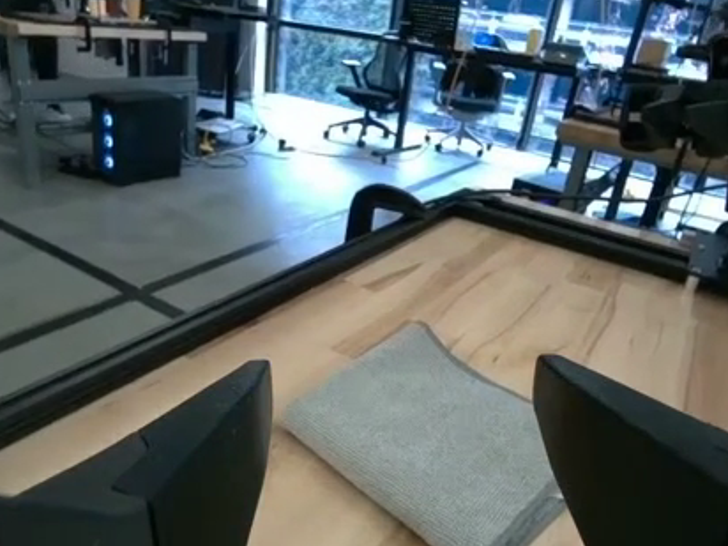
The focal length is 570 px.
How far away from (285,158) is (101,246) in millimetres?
2200

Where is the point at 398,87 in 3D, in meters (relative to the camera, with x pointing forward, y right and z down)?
(5.381, 0.318, -1.728)

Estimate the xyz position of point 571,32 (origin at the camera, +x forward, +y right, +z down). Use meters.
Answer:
(4.507, 1.610, -1.866)

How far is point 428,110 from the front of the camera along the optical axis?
5468mm

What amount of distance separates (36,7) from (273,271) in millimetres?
2241

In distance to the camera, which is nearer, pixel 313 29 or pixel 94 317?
pixel 94 317

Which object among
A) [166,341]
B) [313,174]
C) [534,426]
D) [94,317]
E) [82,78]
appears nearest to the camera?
[534,426]

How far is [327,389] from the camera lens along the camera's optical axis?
1.233 feet

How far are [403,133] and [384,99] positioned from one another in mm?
363

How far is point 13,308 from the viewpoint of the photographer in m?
2.101

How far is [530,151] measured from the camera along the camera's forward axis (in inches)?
202.28

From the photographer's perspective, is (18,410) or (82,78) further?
(82,78)

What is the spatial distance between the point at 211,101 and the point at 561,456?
5614mm

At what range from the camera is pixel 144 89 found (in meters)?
3.645

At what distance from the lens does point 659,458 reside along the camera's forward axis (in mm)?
70

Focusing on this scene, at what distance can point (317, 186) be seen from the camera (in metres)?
4.066

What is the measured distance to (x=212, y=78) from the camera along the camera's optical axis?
5.122 m

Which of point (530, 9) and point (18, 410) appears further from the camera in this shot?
point (530, 9)

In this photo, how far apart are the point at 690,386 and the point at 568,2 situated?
4.717 metres

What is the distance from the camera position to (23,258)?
8.132 ft

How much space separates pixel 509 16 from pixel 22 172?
3.777m

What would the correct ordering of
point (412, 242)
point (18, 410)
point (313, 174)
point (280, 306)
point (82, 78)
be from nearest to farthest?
point (18, 410) → point (280, 306) → point (412, 242) → point (82, 78) → point (313, 174)

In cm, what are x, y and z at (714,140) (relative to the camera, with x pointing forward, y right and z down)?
(52.0, 31.4, -11.9)
